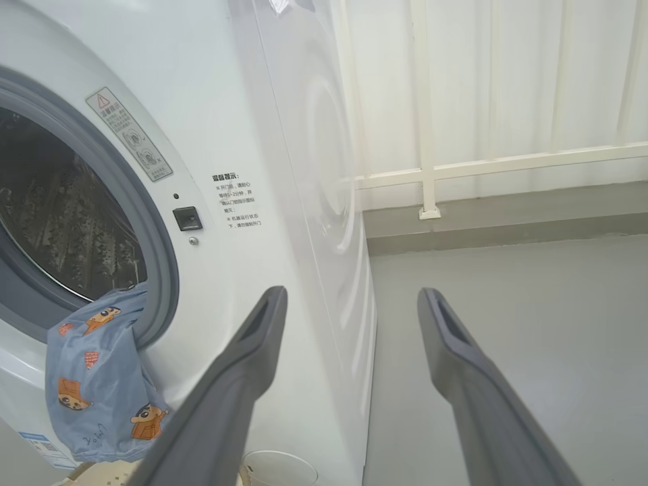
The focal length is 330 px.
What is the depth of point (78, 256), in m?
0.58
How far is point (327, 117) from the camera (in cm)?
40.7
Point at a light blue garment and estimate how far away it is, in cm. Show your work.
Location: (104, 400)
Edge pixels: (89, 303), (116, 460)
Size in pixels = √((116 - 89)² + (460 - 303)²) = 159 px
Actual size ≈ 19.2 cm
Depth = focal length × actual size / size in pixels = 330 × 19.2 / 159 = 39.8 cm
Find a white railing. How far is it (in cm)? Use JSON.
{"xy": [518, 163], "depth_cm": 91.0}
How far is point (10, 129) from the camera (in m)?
0.45
